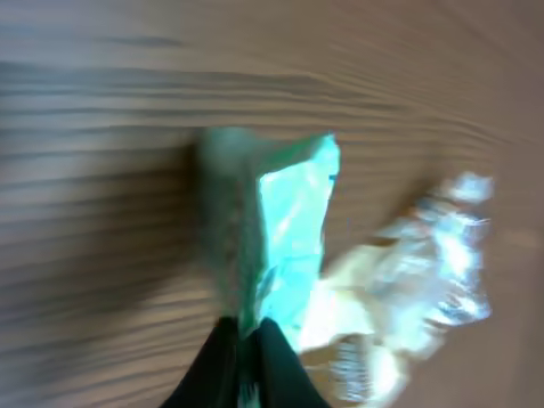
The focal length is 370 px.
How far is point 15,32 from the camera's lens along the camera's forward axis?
12.0 centimetres

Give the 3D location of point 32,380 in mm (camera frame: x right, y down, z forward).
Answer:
(-95, 70, 140)

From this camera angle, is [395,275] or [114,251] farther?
[395,275]

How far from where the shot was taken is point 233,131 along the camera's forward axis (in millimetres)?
183

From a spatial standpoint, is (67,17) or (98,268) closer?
(67,17)

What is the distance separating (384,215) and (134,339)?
0.199 m

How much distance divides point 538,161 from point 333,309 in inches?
17.36

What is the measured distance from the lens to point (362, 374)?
0.847 ft

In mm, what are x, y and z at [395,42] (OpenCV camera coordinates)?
(86, -113, 261)

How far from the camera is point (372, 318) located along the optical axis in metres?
0.265

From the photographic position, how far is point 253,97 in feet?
0.621

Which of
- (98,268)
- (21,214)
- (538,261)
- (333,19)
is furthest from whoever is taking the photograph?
(538,261)

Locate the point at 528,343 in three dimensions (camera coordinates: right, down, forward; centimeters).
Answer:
(42.0, 22.9, 62.6)

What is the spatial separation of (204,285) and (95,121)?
0.094 metres

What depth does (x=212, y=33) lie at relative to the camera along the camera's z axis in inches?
6.61

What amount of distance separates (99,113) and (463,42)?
31.4 centimetres

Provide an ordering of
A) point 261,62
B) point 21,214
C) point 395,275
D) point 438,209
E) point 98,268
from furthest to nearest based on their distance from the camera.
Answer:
1. point 438,209
2. point 395,275
3. point 261,62
4. point 98,268
5. point 21,214

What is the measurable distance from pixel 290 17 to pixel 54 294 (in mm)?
174

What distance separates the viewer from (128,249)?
15.8 cm

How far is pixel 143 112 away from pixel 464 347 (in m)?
0.449

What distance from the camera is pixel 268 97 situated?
0.641 feet

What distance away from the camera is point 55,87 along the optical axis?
0.130 meters

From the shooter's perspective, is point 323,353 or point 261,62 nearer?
point 261,62
